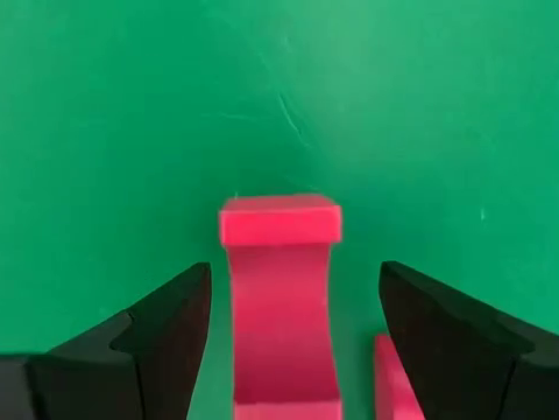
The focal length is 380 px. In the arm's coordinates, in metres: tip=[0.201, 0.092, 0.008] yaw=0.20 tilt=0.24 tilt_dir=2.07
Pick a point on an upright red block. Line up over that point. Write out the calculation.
Upright red block: pixel (280, 252)
Spot straight below the gripper: (294, 275)
Offset right in the image ≈ -0.004 m
Offset up in the image ≈ 0.012 m
Image right, in the arm's axes = (cos(yaw), sin(yaw)) = (cos(0.20), sin(0.20)) = (0.980, 0.199)
Image up, in the arm's axes = (-sin(yaw), cos(yaw)) = (-0.199, 0.980)
Move = offset right * image right + offset up * image up = -0.004 * (0.980, 0.199) + 0.012 * (-0.199, 0.980) = (-0.006, 0.011) m
New position = tip + move = (0.201, 0.092) + (-0.006, 0.011) = (0.195, 0.103) m
Distance to move = sqrt((-0.006)^2 + 0.011^2) = 0.013 m
Lined up before moving (within 0.02 m)? 0.013 < 0.02, so yes
